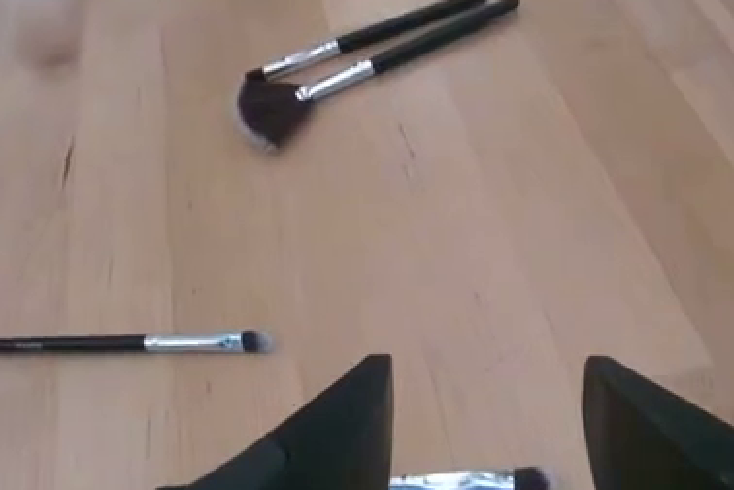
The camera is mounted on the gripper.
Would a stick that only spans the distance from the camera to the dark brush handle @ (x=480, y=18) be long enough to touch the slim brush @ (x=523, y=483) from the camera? Yes.
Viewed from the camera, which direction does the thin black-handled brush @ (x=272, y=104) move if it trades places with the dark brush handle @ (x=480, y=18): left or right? Right.
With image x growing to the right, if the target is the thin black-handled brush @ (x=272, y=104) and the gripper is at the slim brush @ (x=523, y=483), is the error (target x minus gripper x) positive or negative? Negative.
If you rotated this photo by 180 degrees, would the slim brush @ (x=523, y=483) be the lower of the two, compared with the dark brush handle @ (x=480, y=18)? No.
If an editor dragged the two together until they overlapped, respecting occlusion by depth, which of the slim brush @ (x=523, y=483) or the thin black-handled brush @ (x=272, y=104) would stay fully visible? The slim brush.
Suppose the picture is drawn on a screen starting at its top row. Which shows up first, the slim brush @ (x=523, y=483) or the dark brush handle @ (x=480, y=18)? The dark brush handle.
